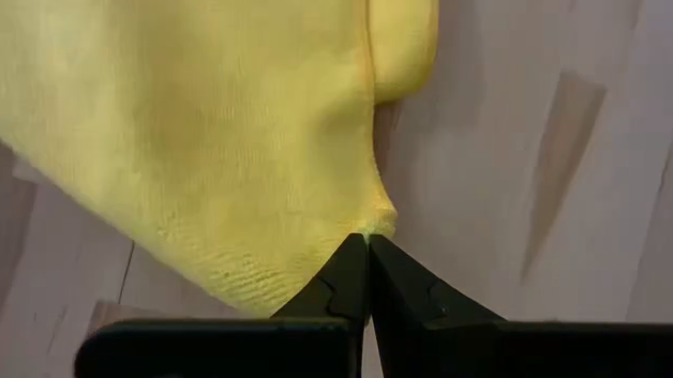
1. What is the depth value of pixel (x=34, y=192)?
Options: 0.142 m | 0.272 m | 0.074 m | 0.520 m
0.142 m
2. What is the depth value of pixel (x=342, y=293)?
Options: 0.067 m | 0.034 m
0.067 m
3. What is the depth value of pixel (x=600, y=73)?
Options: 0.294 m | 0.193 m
0.193 m
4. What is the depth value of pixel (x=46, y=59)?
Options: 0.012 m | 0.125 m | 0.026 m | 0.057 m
0.125 m
